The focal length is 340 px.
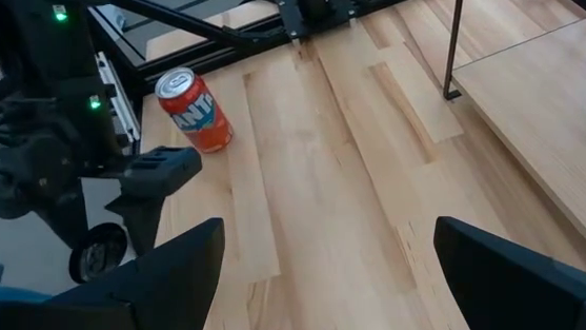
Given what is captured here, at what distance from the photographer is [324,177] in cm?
45.4

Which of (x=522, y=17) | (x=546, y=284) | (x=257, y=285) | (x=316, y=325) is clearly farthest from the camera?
(x=522, y=17)

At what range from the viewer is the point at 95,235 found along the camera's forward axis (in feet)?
0.998

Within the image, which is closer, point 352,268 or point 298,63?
point 352,268

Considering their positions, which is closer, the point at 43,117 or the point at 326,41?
the point at 43,117

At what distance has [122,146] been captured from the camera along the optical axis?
290 mm

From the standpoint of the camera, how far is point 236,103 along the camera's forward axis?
58.1cm

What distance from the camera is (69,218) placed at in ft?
0.983

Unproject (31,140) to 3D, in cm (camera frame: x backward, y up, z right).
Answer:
(-20.5, 1.4, -15.6)

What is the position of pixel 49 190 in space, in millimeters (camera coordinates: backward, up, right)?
(-218, -16, -154)

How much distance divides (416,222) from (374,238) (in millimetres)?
52

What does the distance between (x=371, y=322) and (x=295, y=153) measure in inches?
9.58

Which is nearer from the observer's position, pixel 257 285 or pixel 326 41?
pixel 257 285

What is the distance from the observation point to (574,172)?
32.6 centimetres

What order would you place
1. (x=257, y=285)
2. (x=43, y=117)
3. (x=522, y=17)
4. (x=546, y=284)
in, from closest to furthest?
(x=546, y=284) → (x=43, y=117) → (x=257, y=285) → (x=522, y=17)

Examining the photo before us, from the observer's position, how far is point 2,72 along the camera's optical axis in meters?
0.226

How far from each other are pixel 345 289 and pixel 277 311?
8.0cm

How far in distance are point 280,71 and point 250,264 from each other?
13.32 inches

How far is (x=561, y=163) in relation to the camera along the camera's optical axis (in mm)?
334

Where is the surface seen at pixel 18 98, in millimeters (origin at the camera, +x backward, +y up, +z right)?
(-233, 45, -185)

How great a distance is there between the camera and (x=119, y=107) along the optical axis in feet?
1.924

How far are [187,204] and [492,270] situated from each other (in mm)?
458

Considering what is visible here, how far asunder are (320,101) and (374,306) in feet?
1.012
